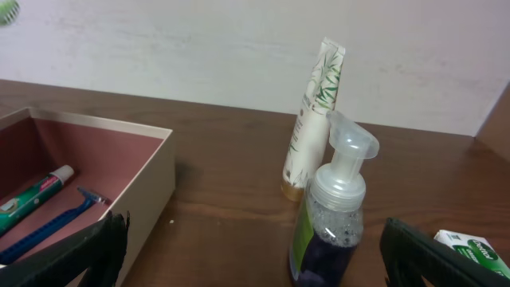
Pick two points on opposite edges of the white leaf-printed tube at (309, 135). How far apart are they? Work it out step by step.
Physical span ≈ 20.5 cm
Opposite edges: (293, 200), (334, 42)
Apparent span = √((334 - 293)² + (200 - 42)²) = 163 px
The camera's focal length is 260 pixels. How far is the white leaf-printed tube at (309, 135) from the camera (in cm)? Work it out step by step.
Depth = focal length × physical span / apparent span = 260 × 20.5 / 163 = 32.7 cm
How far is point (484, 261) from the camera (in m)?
0.27
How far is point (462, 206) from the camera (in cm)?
38.9
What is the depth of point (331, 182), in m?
0.19
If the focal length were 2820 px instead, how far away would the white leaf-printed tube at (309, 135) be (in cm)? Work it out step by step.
Depth = focal length × physical span / apparent span = 2820 × 20.5 / 163 = 354.7 cm
